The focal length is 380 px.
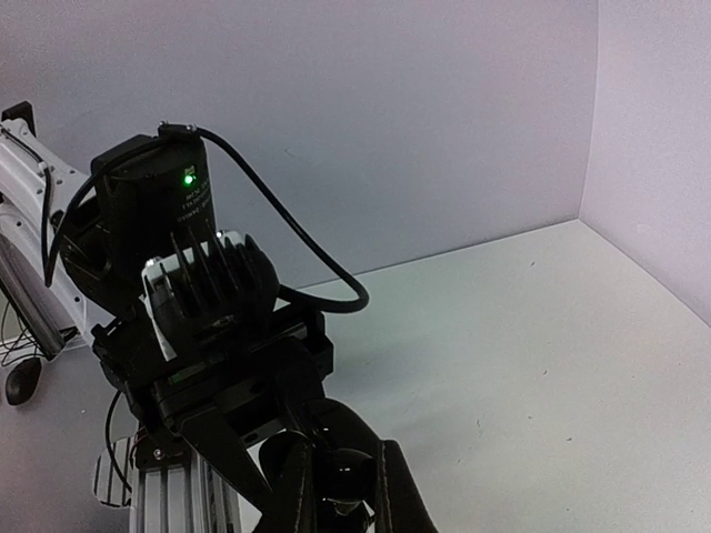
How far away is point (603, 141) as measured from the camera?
1.915ft

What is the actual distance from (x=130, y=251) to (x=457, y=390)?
38.0 cm

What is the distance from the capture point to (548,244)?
643mm

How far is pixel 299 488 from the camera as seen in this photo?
7.1 centimetres

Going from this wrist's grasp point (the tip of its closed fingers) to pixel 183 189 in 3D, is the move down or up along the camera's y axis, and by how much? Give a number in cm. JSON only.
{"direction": "up", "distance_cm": 9.0}

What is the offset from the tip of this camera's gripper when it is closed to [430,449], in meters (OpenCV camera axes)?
(0.088, 0.141, 0.276)

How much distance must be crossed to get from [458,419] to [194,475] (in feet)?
0.983

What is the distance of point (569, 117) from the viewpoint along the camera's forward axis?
1.887 feet

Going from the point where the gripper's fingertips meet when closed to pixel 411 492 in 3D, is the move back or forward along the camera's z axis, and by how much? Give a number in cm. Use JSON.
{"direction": "back", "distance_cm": 2.4}

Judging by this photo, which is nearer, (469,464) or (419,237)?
(469,464)

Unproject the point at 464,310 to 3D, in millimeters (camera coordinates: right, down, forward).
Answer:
(170, 62, 535)

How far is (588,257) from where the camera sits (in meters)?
0.598

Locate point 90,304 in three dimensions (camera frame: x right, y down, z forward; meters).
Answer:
(-0.253, 0.037, 0.317)

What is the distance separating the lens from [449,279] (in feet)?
1.961

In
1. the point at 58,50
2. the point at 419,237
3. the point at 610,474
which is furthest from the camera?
the point at 419,237

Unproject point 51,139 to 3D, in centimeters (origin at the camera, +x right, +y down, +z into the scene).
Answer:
(-40.4, -17.5, 39.3)

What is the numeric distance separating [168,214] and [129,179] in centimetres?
2.7

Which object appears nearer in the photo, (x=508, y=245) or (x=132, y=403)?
(x=132, y=403)

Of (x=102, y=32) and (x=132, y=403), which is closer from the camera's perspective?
(x=132, y=403)

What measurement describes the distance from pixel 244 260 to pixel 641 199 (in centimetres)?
71.2

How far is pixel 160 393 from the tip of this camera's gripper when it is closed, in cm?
9.3

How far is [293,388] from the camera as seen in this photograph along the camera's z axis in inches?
5.98

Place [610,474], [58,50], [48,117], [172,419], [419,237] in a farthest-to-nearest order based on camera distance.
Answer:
[419,237], [48,117], [58,50], [610,474], [172,419]

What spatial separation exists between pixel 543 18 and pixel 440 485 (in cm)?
67.0

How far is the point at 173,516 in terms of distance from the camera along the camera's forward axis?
0.311 m

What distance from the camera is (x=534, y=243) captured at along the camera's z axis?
0.649 metres

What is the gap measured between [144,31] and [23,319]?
0.495m
